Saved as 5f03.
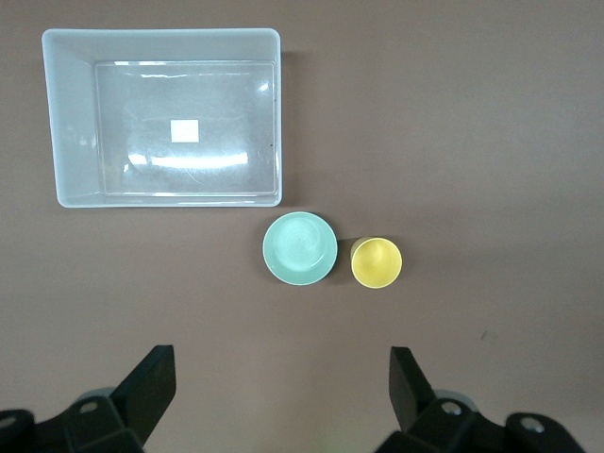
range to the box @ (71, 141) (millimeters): 545
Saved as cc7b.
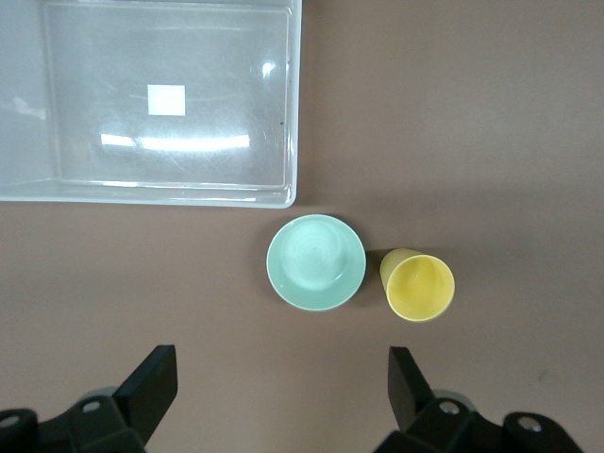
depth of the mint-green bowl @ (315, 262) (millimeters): 483
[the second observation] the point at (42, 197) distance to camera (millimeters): 398
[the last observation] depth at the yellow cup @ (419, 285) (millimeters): 466
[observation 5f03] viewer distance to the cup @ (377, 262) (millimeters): 604
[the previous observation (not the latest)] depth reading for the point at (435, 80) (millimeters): 595
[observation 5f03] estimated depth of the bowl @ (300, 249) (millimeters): 630
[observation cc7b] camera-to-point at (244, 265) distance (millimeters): 484
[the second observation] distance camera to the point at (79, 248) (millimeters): 476
